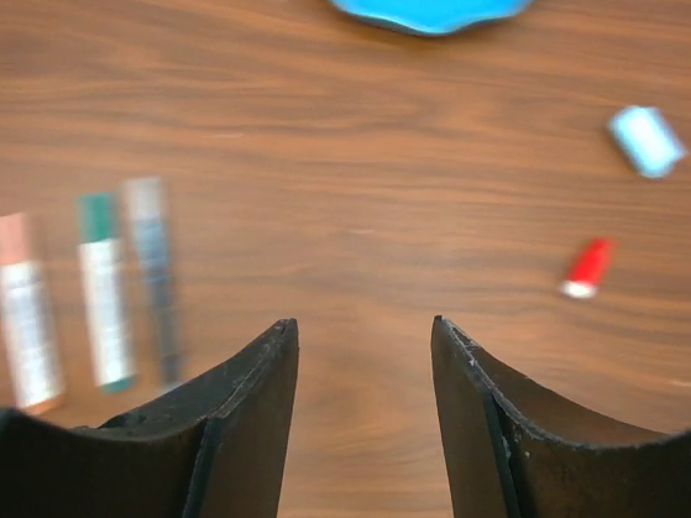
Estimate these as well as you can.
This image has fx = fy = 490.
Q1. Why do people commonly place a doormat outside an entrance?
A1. People commonly use a doormat so that visitors can wipe dirt and moisture from their shoes before entering.

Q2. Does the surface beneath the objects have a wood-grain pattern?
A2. Yes, it does.

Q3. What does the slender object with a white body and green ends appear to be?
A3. It appears to be a marker pen.

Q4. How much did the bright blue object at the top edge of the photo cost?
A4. The photo does not show what that object cost, so I cannot tell.

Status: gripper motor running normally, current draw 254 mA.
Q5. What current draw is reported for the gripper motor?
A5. 254 mA

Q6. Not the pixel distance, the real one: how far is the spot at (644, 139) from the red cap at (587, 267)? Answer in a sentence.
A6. Between the spot at (644, 139) and the red cap at (587, 267), the distance is 90 millimetres.

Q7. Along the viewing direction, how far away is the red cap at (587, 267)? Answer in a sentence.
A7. The camera is separated from the red cap at (587, 267) by 299 millimetres.

